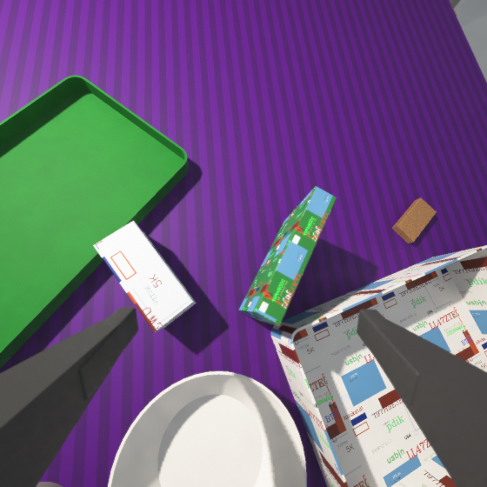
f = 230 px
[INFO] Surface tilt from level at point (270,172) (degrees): 0°
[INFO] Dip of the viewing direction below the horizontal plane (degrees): 73°
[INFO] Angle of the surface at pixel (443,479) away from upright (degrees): 0°
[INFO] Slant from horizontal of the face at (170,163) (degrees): 0°
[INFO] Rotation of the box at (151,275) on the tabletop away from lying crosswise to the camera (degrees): 51°
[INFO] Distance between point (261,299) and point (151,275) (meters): 0.088 m
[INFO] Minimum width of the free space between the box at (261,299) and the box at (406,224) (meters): 0.110 m
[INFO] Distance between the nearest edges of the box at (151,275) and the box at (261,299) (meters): 0.039 m
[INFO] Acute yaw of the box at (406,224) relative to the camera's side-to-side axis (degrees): 44°
